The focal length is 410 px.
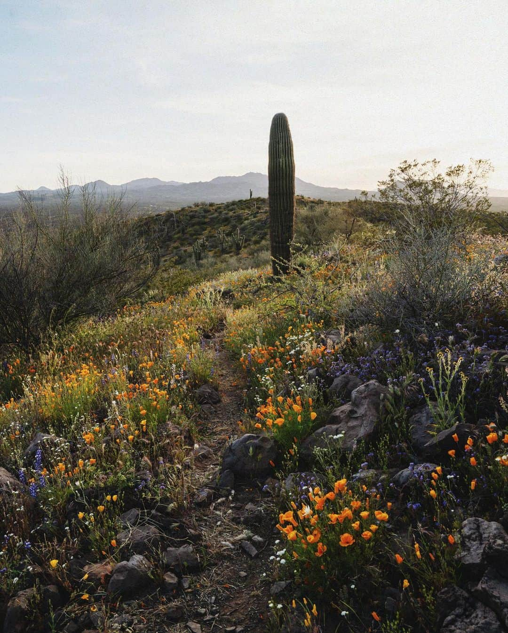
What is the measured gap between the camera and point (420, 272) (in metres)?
4.90

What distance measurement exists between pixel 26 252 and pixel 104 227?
301cm

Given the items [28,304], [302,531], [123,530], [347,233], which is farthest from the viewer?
[347,233]

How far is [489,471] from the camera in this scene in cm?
264

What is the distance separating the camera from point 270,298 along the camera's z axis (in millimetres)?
8898

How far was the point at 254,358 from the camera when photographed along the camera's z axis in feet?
18.8

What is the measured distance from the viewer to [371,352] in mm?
4641

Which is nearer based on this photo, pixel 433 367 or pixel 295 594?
pixel 295 594

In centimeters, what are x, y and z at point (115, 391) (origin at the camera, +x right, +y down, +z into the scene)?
(-159, 86, 476)

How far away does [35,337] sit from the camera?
25.8 ft

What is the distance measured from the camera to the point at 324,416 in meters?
3.88

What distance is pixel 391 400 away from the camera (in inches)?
138

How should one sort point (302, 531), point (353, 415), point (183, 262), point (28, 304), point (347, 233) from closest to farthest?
point (302, 531), point (353, 415), point (28, 304), point (347, 233), point (183, 262)

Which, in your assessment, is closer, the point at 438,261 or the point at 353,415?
the point at 353,415

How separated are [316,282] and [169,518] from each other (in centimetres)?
527

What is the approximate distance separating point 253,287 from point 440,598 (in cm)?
862

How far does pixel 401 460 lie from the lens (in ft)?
10.2

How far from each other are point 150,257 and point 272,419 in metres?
10.2

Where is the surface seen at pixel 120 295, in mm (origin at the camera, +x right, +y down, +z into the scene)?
(-3765, -591, 11672)

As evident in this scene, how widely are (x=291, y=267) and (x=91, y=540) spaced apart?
7587 mm

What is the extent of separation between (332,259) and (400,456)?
7.49 metres

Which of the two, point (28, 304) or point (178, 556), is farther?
point (28, 304)

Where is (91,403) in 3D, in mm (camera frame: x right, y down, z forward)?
(-1906, 1026, 4863)
